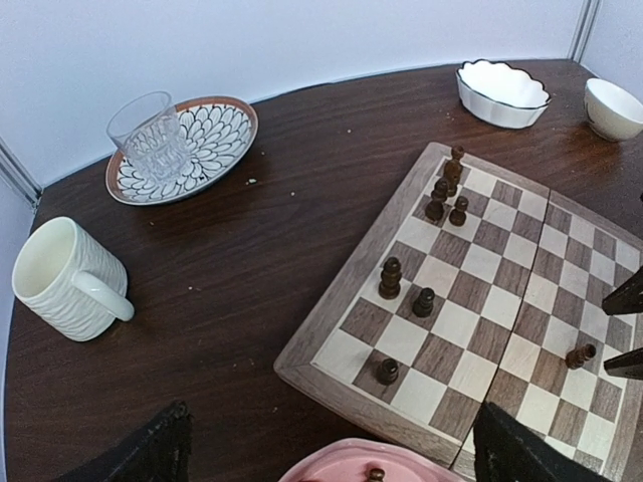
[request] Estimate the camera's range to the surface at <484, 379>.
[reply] 21.2 cm
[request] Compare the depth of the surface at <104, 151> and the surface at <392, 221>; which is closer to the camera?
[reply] the surface at <392, 221>
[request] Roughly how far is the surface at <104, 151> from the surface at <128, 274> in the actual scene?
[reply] 28.0 cm
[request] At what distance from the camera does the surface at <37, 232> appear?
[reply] 24.6 cm
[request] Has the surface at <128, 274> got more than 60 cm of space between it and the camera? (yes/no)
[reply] no
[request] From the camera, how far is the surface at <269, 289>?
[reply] 29.4 cm
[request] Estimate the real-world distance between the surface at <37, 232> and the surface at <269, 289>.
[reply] 24.5 cm
